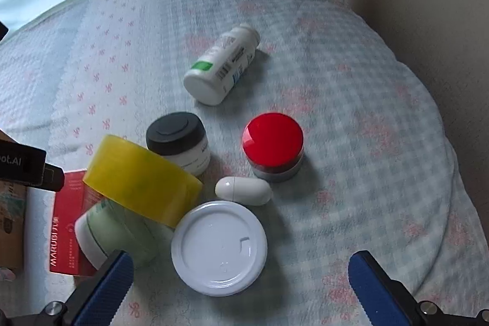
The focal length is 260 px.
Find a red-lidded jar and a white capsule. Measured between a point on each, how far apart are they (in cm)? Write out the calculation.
Red-lidded jar: pixel (273, 146), depth ≈ 21.1 cm
White capsule: pixel (243, 190), depth ≈ 19.6 cm
Offset in the image plane ≈ 4.4 cm
Depth offset = 21.1 - 19.6 = 1.5 cm
Distance = √(offset in the image plane² + depth offset²) = √(4.4² + 1.5²) = 4.6 cm
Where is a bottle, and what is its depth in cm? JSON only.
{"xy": [222, 63], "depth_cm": 24.4}
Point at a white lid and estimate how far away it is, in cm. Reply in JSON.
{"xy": [219, 248], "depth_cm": 17.3}
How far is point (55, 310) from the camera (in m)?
0.061
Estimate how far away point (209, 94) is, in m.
0.253
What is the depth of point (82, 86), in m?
0.305
